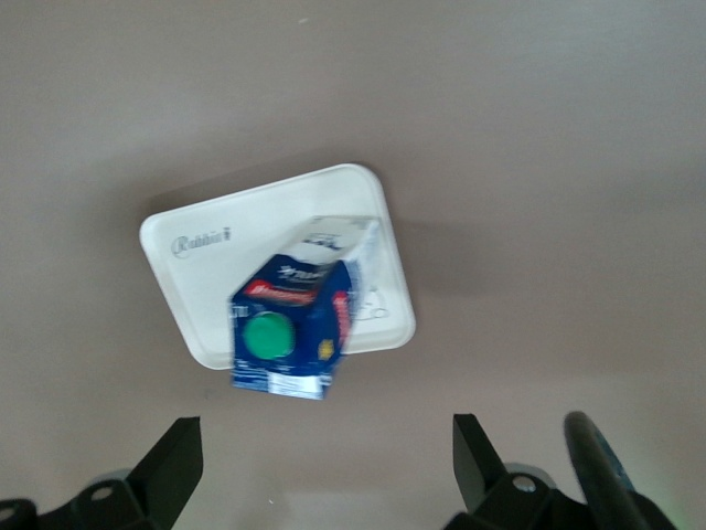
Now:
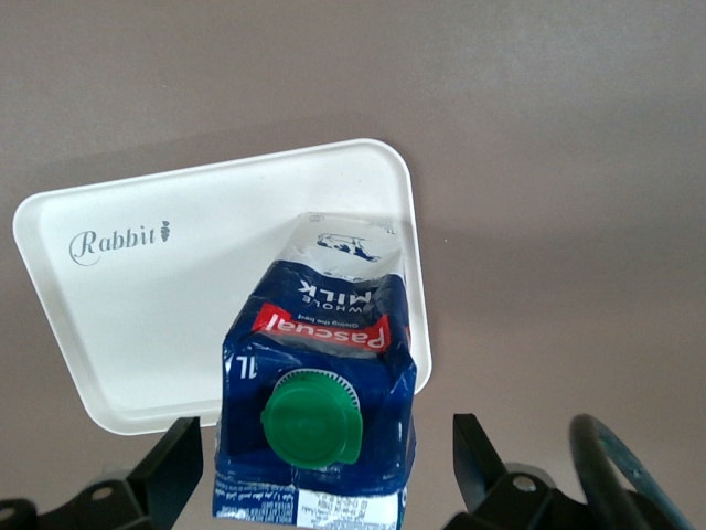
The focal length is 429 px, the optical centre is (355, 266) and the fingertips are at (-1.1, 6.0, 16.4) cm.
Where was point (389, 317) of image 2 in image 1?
[323, 285]
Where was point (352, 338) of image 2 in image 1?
[298, 297]
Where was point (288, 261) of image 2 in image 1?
[280, 254]
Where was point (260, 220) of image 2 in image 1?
[284, 223]
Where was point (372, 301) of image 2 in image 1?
[319, 276]
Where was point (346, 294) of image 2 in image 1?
[309, 272]
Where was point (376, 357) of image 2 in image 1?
[305, 305]
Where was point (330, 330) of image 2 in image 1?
[287, 293]
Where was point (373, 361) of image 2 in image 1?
[302, 307]
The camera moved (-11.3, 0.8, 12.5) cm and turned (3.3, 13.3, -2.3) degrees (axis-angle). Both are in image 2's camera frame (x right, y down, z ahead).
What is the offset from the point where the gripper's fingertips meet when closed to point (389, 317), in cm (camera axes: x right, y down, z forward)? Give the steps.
Same point in image 1: (323, 285)
Lens distortion: small
With the camera's turn undone = (323, 285) rotated by (-3.3, -13.3, 2.3) degrees = (218, 308)
Shift in x = 218 − 389 = -171 px
Pixels from centre = 218 − 355 = -137 px
Depth = (focal length × move right − pixels from centre × move ahead) / shift = (429 × (-11.3) − (-137) × 12.5) / (-171) = (-4847.7 − (-1712.5)) / (-171) = -3135.2 / (-171) = 18.3 cm
Right of the camera = (x − centre x) × depth / focal length = (389 − 355) × 18.3 / 429 = 1.5 cm
Down from the camera = (y − centre y) × depth / focal length = (317 − 266) × 18.3 / 429 = 2.2 cm
Offset = (right, down, depth) − fingertips = (1.5, 2.2, 18.3) − (-1.1, 6.0, 16.4) = (2.6, -3.8, 1.9) cm
Between the fingers? no
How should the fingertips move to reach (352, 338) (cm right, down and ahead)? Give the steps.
Same point in image 1: (298, 297)
Lens distortion: small
With the camera's turn undone = (298, 297) rotated by (-3.3, -13.3, 2.3) degrees = (189, 320)
Shift in x = 189 − 352 = -163 px
Pixels from centre = 189 − 355 = -166 px
Depth = (focal length × move right − pixels from centre × move ahead) / shift = (429 × (-11.3) − (-166) × 12.5) / (-163) = (-4847.7 − (-2075)) / (-163) = -2772.7 / (-163) = 17.0 cm
Right of the camera = (x − centre x) × depth / focal length = (352 − 355) × 17.0 / 429 = -0.1 cm
Down from the camera = (y − centre y) × depth / focal length = (338 − 266) × 17.0 / 429 = 2.9 cm
Offset = (right, down, depth) − fingertips = (-0.1, 2.9, 17.0) − (-1.1, 6.0, 16.4) = (1.0, -3.1, 0.6) cm
Between the fingers? no
